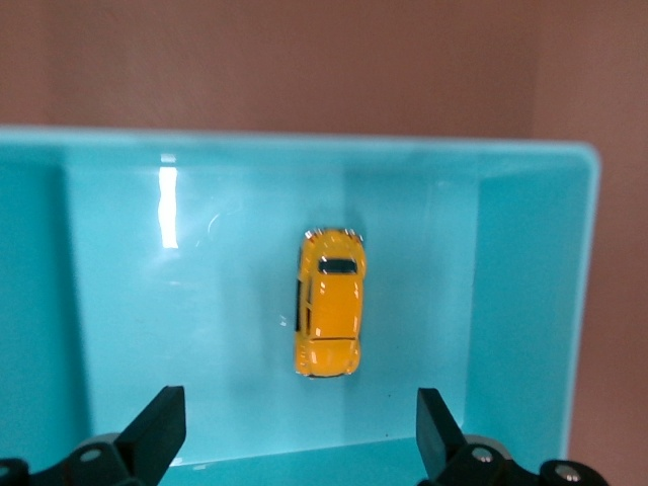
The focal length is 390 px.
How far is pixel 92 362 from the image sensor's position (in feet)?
0.833

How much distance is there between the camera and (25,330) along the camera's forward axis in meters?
0.215

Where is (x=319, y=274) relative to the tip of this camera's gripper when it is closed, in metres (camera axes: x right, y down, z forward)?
(0.006, -0.045, 0.076)

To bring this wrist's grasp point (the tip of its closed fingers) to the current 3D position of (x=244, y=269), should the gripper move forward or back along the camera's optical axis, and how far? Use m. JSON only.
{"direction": "forward", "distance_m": 0.096}

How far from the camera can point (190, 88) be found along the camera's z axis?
23.9 centimetres

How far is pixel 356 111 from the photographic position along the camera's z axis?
257 millimetres

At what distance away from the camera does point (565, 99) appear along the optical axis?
28.0cm

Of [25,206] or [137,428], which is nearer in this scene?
[137,428]

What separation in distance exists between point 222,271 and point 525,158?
0.626 ft

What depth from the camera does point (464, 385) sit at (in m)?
0.303

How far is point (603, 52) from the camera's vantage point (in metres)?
0.279

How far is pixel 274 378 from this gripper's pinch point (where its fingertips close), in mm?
118

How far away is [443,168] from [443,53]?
79 millimetres

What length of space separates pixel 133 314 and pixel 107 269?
0.033 meters

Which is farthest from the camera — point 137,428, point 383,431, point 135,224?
point 383,431

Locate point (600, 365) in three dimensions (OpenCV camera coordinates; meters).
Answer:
(0.225, 0.097, 0.319)

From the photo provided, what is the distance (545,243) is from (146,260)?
0.246 m

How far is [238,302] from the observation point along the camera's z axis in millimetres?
263

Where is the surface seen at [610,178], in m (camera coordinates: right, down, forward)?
(0.214, -0.052, 0.294)

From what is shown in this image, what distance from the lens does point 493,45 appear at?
26.5 centimetres

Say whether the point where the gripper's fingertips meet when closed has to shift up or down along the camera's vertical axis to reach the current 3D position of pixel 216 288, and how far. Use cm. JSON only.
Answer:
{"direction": "up", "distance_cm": 3.5}

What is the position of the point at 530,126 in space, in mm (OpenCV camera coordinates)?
(145, -87, 278)

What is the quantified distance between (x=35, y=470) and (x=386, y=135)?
0.949 ft

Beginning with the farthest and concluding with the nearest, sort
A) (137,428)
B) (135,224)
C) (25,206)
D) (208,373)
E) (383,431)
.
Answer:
1. (383,431)
2. (208,373)
3. (135,224)
4. (25,206)
5. (137,428)

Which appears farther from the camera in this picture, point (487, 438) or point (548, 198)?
point (487, 438)

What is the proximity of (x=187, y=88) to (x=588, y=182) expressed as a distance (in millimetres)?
234

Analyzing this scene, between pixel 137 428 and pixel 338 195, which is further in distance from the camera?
pixel 338 195
